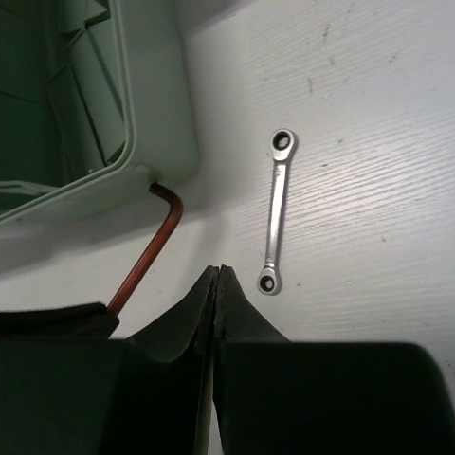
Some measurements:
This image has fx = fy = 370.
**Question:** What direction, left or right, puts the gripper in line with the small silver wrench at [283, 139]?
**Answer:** Right, no doubt.

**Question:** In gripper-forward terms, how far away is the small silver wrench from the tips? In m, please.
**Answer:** Estimated 0.179 meters.

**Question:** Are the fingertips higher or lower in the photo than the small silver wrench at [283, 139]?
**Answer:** In the photo, the fingertips appear lower than the small silver wrench at [283, 139].

